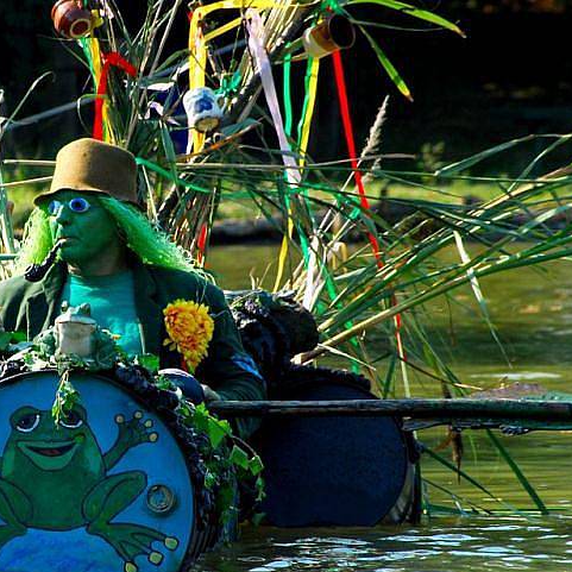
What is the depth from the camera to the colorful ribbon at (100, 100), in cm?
1621.9
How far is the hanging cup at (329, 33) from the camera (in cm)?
1634.4
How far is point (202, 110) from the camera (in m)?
15.984
